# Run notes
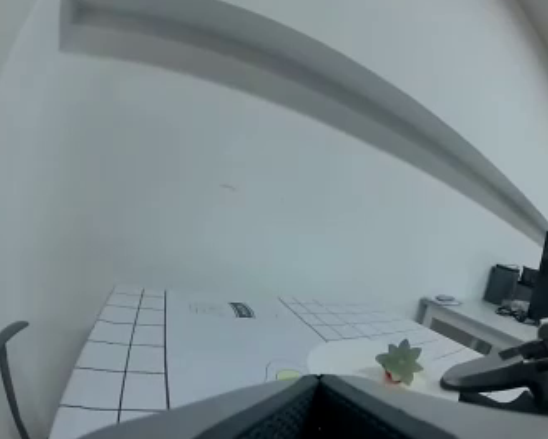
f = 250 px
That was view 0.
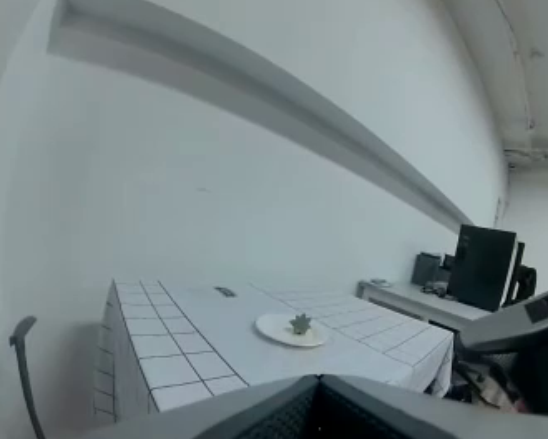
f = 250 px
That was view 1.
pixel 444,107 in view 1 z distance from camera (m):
1.440
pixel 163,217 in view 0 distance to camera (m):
0.649
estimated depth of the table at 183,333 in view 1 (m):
0.410
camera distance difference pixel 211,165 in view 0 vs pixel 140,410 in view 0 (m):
0.469
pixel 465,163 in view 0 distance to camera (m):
0.987
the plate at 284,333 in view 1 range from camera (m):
0.475
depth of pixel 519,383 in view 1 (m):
0.109
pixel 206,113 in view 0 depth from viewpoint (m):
0.665
